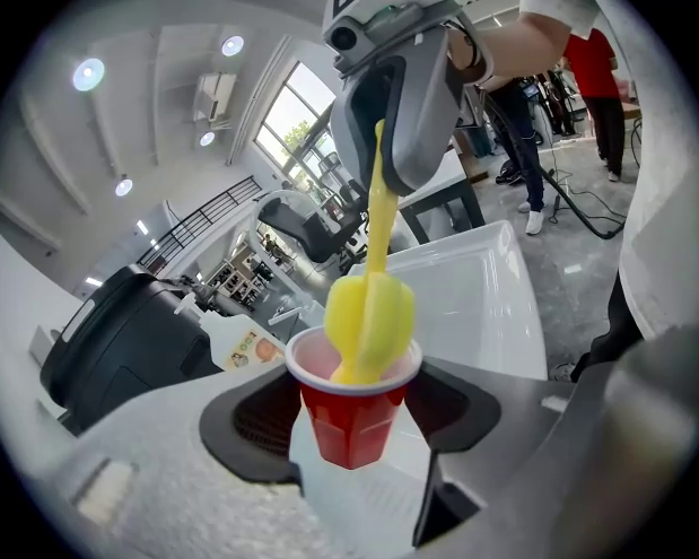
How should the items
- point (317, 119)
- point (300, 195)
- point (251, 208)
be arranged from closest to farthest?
point (300, 195) → point (317, 119) → point (251, 208)

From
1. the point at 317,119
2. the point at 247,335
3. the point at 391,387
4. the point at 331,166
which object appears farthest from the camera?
the point at 317,119

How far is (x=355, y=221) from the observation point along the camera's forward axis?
131.7 cm

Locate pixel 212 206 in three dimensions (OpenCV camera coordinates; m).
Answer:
(-4.313, -2.285, 4.259)

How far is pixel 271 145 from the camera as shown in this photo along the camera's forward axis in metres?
4.284

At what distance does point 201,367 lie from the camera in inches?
14.50

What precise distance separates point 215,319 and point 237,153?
694.7 cm

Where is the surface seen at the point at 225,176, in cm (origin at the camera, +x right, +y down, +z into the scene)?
(-414.6, -339.6, 438.6)

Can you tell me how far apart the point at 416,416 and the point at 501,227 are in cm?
36.7

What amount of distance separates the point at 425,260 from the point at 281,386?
1.343 feet

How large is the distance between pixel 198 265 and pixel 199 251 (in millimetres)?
582

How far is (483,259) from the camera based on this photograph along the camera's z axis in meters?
0.287

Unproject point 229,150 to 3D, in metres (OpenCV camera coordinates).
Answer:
(-3.988, -4.250, 4.106)

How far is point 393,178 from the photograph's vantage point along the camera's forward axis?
0.211ft

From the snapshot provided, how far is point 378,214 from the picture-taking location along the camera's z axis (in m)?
0.069

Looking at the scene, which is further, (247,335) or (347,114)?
(247,335)

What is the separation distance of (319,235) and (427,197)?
0.864m

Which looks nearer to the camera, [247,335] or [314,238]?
[247,335]

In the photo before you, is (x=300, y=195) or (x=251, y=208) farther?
(x=251, y=208)

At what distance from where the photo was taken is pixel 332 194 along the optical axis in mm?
2106

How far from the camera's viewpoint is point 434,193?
74.3 cm

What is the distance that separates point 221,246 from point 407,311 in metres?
6.267

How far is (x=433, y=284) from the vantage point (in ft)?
1.179
